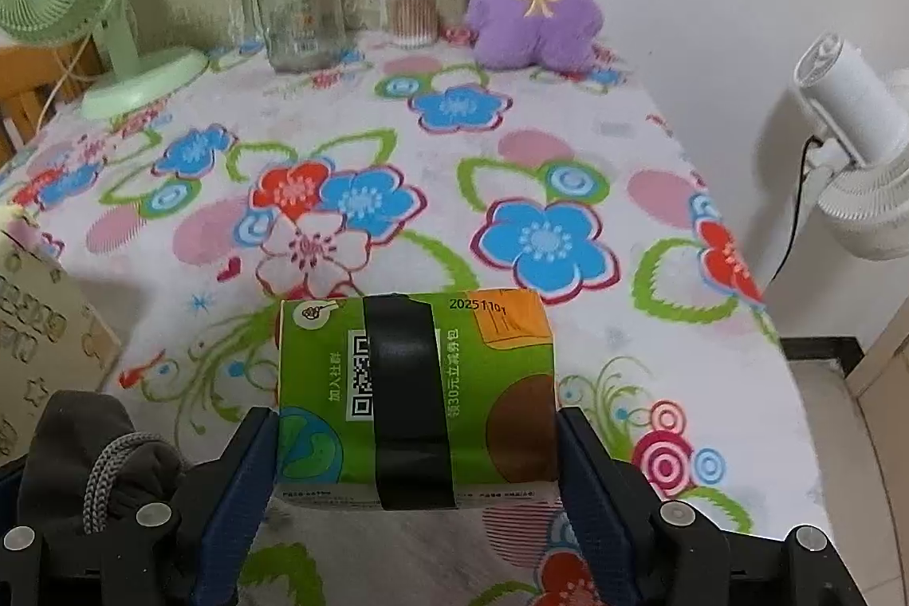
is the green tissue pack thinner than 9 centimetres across Yes.
